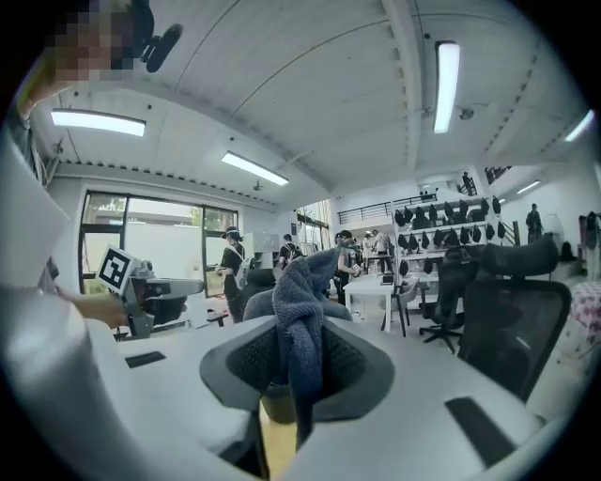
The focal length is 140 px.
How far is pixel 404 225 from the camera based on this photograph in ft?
6.76

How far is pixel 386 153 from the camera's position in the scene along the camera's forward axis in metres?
2.12

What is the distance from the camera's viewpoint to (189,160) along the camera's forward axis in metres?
1.77

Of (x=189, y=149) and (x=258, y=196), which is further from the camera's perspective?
(x=258, y=196)

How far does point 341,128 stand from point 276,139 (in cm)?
93.6

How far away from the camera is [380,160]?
7.638 ft

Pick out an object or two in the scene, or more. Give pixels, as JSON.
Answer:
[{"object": "grey-blue cloth", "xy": [303, 302]}]

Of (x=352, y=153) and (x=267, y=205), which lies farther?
(x=267, y=205)

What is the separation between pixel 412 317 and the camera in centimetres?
182.5

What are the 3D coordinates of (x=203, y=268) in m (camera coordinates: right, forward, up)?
(-2.200, 2.795, -0.559)

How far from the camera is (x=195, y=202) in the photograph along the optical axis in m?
2.70

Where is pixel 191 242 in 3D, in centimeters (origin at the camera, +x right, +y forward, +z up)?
(-242.2, 266.2, 1.2)

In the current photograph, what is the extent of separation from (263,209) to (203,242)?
190.3cm

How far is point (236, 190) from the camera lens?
3.12m

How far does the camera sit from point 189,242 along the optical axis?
2630mm

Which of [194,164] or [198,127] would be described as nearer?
[198,127]

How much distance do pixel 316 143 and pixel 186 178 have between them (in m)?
2.58

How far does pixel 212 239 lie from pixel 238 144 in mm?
2235
